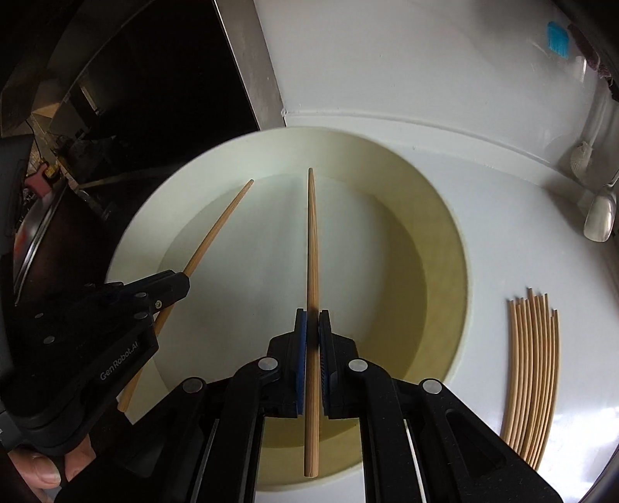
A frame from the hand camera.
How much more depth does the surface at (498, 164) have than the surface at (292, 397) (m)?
0.175 m
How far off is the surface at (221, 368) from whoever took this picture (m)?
0.162 m
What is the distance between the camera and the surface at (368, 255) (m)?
0.190 m
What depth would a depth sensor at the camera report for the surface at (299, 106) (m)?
0.293 m
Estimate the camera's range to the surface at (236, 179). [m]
0.248 m
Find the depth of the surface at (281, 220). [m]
0.220 m
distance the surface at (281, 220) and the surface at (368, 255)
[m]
0.087 m
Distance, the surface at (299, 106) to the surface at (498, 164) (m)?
0.306 m
